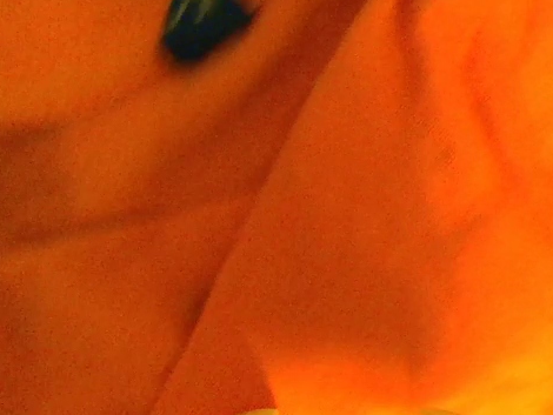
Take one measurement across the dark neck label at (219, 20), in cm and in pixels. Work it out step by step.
Actual size ≈ 1.5 cm
Endpoints: (165, 20), (251, 20)
Size in pixels = 251 - 165 = 86 px
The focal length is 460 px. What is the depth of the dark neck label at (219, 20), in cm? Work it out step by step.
Depth = focal length × actual size / size in pixels = 460 × 1.5 / 86 = 8.0 cm
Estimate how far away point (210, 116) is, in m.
0.087
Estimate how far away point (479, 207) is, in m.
0.103
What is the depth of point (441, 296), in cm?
10.2
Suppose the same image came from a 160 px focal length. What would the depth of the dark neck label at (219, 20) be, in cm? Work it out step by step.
Depth = focal length × actual size / size in pixels = 160 × 1.5 / 86 = 2.8 cm
